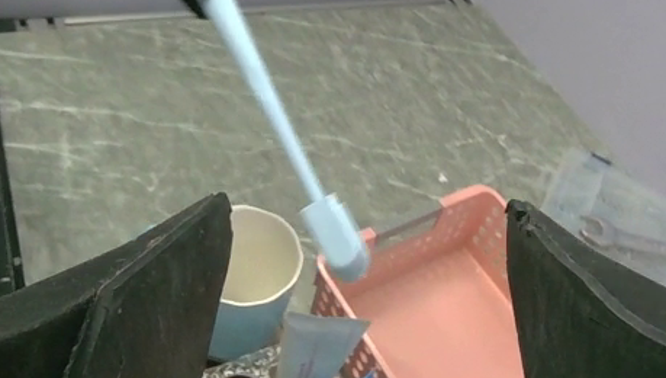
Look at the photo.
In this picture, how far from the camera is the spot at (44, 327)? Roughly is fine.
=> The camera is 0.08 meters from the spot at (44, 327).
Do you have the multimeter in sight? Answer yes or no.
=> No.
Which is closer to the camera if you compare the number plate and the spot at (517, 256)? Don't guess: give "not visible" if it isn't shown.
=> not visible
